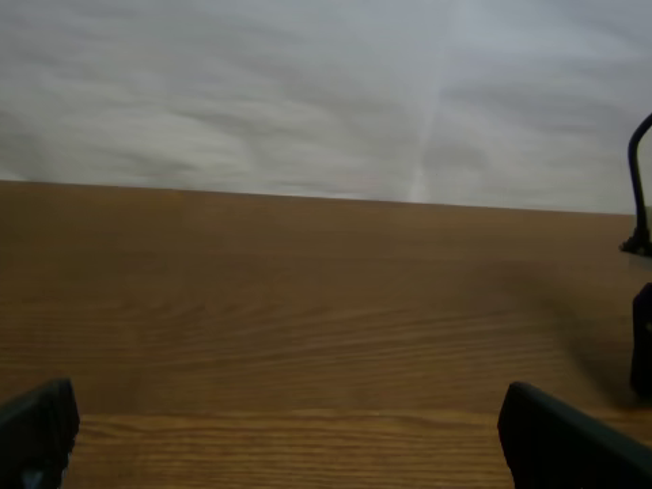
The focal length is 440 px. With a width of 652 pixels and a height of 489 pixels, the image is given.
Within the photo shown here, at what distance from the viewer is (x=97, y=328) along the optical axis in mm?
353

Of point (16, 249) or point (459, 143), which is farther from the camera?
point (459, 143)

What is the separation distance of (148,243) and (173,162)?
16.8cm

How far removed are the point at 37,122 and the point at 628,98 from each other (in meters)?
0.819

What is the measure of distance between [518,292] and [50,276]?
487 millimetres

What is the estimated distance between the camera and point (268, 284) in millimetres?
445

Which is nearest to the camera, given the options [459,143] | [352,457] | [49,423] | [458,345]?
[49,423]

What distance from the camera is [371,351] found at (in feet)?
1.248

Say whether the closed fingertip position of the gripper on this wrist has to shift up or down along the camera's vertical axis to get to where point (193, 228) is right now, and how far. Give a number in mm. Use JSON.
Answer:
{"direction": "up", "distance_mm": 55}

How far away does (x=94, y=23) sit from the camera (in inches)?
19.81

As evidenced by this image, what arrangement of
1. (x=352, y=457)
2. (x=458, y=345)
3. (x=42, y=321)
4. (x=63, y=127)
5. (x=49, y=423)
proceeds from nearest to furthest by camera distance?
(x=49, y=423) < (x=352, y=457) < (x=42, y=321) < (x=458, y=345) < (x=63, y=127)

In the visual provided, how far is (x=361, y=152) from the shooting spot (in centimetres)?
64.3

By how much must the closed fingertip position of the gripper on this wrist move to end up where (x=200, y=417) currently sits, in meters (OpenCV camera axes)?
(-0.077, 0.083, 0.198)

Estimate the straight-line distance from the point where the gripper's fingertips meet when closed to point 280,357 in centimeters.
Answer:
26.8

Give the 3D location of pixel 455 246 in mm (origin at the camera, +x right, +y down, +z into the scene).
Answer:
(164, 3, 581)

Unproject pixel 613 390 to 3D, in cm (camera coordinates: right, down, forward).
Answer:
(23.5, 12.0, 38.5)

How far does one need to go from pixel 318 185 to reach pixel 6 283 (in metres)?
0.417

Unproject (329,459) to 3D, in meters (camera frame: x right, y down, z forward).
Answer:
(0.002, 0.138, 0.284)

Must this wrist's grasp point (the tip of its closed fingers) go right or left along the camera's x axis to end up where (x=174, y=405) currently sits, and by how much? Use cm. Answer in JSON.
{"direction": "left", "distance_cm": 9.7}

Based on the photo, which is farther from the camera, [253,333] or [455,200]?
[455,200]

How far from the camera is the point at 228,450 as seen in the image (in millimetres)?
277

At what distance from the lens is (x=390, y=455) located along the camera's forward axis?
294 mm

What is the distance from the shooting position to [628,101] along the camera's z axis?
669mm

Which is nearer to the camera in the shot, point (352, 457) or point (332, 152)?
point (352, 457)

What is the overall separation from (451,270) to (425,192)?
0.658 ft

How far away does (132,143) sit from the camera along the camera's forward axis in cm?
58.0

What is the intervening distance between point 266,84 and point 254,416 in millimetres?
428
